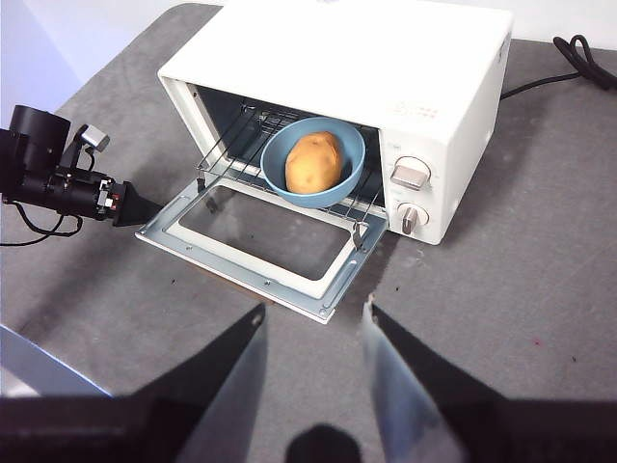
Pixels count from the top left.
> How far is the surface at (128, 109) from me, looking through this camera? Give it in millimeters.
It's 836 mm away.
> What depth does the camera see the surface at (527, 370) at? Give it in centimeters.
About 45.0 cm.
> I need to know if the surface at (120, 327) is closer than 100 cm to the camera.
yes
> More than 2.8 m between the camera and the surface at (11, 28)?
no
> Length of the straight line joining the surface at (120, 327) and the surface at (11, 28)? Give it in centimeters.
Estimated: 115.2 cm.
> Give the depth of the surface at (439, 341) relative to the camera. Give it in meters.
Somewhere near 0.483 m.
